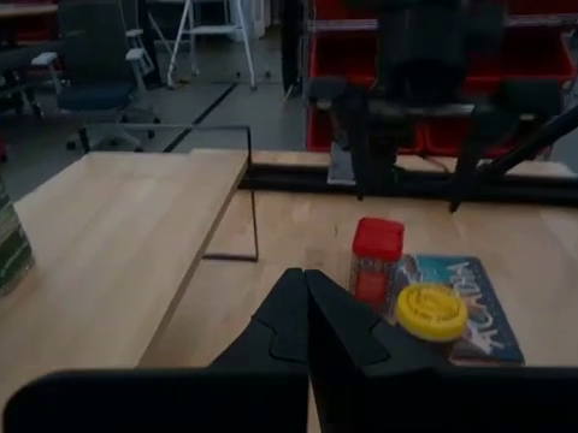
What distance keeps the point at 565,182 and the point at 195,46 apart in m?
5.558

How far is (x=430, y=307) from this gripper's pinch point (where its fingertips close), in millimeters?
209

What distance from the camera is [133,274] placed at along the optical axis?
260mm

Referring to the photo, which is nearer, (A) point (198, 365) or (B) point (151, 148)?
(A) point (198, 365)

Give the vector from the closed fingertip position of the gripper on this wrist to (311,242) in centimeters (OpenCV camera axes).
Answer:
(2.6, 1.7, 44.3)

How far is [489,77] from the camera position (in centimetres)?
189.8

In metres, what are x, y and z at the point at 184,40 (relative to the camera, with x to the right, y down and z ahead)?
(-1.409, -2.378, 5.192)

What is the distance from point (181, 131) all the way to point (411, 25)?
3.164 meters

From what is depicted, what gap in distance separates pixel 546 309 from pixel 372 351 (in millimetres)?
467

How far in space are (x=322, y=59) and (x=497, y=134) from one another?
1704 mm

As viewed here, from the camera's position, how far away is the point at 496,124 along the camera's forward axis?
29.3 cm

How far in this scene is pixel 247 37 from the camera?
5255 mm

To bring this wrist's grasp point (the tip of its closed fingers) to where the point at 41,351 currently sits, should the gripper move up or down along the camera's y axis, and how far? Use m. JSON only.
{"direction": "down", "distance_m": 0.053}

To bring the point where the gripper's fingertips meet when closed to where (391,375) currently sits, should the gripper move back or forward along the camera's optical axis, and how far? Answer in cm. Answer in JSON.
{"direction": "back", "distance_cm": 5.9}

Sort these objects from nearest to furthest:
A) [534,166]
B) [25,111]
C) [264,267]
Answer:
[264,267] < [534,166] < [25,111]

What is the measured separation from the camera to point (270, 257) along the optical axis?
0.519 metres

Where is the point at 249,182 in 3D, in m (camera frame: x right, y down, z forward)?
(-0.071, -0.061, 0.694)

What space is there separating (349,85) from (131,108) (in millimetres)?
3479

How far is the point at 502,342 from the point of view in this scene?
0.389m

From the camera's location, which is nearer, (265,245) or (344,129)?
(344,129)

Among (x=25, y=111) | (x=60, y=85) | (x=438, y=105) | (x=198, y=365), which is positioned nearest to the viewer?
(x=438, y=105)

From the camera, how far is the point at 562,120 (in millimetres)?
573

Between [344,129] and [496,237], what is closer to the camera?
[344,129]

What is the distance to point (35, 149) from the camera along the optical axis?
116.74 inches

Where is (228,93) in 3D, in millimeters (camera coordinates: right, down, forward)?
(-690, -1389, 4370)

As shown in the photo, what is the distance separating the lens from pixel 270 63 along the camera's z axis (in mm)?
5158

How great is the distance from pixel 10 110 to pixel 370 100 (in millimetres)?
4584
